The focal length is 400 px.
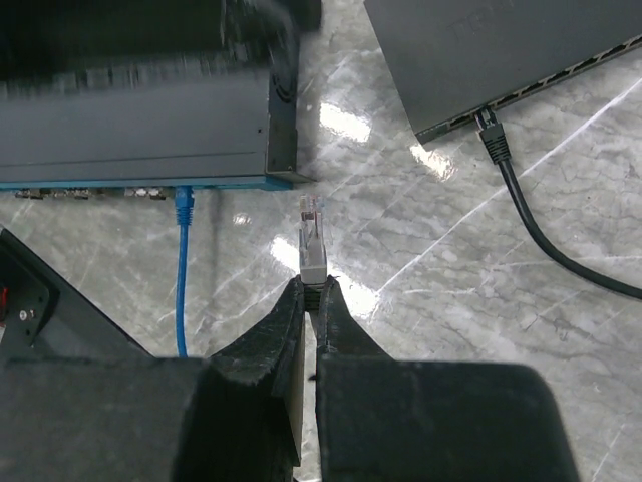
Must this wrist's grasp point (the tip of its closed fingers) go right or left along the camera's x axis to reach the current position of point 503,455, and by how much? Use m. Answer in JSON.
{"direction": "right", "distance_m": 0.018}

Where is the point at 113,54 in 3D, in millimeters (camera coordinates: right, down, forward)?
(-56, -48, 102)

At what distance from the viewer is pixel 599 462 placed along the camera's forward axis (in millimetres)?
228

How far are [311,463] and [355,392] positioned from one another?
5.2 cm

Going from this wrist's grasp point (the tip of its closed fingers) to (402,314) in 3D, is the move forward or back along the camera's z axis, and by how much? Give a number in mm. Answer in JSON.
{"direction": "forward", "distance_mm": 123}

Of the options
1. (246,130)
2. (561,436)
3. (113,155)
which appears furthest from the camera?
(113,155)

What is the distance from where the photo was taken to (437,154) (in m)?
0.27

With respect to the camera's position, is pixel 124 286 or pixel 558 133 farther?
pixel 124 286

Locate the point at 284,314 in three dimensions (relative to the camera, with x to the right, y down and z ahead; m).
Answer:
(-0.012, 0.020, 0.104)

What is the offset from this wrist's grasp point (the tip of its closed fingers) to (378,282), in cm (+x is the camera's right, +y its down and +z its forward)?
(4.1, 1.2, 13.0)

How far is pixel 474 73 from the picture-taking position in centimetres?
23.5

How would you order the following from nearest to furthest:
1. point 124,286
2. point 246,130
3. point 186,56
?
1. point 186,56
2. point 246,130
3. point 124,286

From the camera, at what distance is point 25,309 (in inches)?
16.13

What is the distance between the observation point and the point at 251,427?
2.05 inches

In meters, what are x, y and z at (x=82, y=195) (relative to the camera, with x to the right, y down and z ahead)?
(-0.223, -0.040, 0.355)

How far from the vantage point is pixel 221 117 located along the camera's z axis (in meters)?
0.28

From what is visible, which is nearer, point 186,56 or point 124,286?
point 186,56

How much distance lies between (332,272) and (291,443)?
223 mm

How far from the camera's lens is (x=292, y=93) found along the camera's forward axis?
0.966 feet

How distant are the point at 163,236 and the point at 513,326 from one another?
11.45 inches

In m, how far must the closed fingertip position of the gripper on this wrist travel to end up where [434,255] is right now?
0.14

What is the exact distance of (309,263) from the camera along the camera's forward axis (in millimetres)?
131

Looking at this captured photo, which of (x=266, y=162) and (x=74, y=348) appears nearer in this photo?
(x=266, y=162)

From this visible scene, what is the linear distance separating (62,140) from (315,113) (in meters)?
0.23

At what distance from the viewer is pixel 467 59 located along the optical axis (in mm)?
236

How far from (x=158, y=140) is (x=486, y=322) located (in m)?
0.27

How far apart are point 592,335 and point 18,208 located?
1.791 feet
